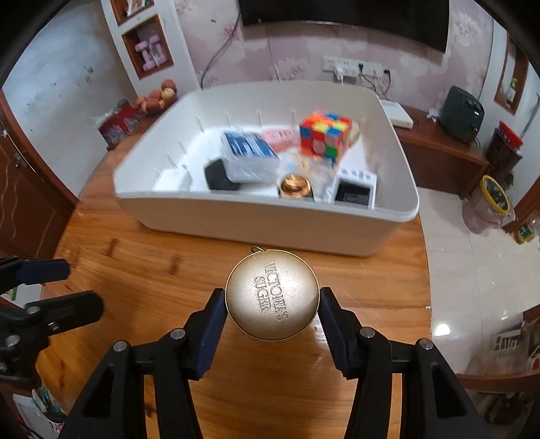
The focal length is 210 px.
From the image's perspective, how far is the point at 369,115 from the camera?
244mm

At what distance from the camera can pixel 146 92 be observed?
0.874m

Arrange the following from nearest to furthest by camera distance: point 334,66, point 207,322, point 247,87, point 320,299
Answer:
point 207,322
point 320,299
point 247,87
point 334,66

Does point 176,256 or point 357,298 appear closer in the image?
point 357,298

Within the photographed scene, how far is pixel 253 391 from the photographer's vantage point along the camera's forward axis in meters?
0.148

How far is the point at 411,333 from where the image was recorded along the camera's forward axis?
0.154m

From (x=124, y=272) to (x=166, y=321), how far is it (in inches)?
3.87

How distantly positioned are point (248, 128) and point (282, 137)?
88 mm

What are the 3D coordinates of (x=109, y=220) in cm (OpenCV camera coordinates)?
(-27.2, -3.0, 26.8)

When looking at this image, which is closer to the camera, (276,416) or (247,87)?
(276,416)

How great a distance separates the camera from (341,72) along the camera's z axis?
77.4cm

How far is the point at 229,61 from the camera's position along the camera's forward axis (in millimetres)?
832

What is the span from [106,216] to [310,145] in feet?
1.147

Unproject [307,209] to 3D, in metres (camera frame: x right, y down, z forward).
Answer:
(0.023, -0.019, 0.137)

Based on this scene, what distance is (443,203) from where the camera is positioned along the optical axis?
0.937m

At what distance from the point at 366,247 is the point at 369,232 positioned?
0.098 ft

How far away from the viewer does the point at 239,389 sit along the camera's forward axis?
15.0cm
